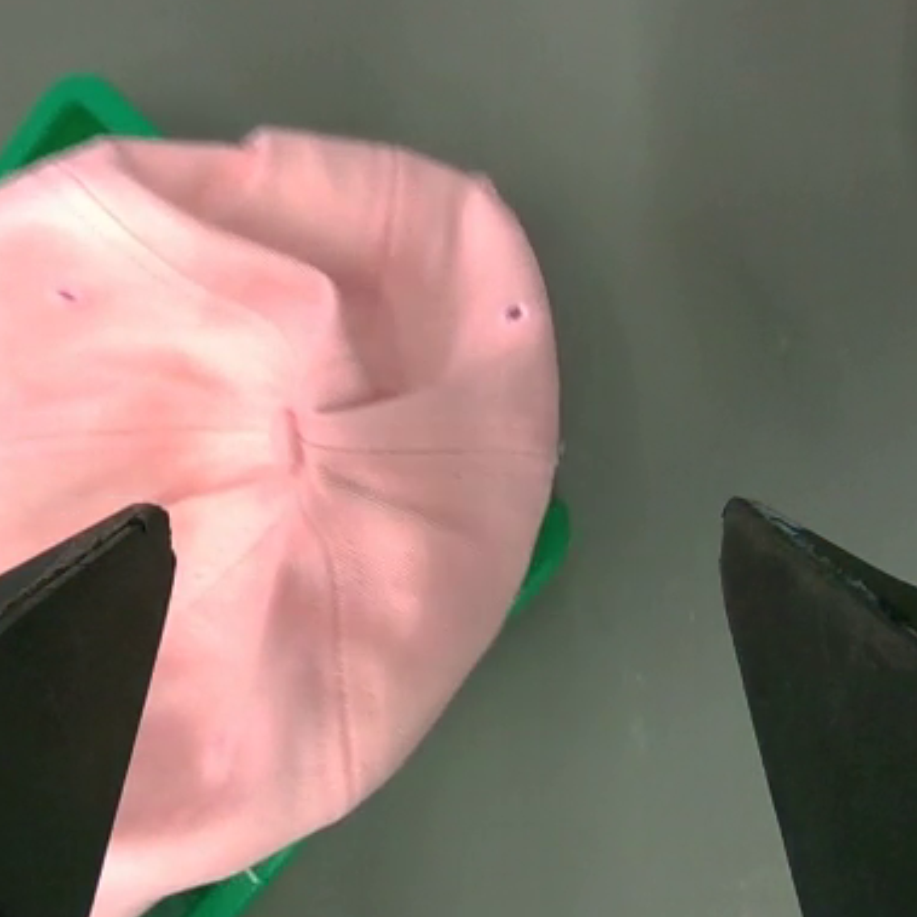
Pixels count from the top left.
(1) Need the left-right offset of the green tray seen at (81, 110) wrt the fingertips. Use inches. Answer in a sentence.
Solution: The lateral offset of the green tray from the gripper fingertips is 5.1in left.
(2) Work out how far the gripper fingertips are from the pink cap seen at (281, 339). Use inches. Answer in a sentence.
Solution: The gap between the jaw tips and the pink cap is about 2.7in.
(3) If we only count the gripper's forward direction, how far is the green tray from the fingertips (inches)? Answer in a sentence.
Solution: Looking down the gripper's axis, the fingertips are behind the green tray by 8.4in.
